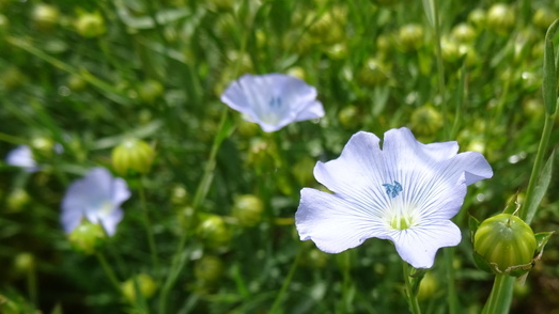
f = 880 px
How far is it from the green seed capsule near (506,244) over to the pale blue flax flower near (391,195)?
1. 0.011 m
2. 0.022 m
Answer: 2
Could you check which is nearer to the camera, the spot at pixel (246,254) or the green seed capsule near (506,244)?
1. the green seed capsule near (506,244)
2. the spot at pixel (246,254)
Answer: 1
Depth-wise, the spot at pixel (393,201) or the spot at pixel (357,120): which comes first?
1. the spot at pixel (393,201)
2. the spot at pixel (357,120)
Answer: 1
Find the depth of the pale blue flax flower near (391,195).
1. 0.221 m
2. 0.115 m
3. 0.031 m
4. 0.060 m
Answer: 2
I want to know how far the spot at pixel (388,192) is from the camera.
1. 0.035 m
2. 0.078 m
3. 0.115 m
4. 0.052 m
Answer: 3
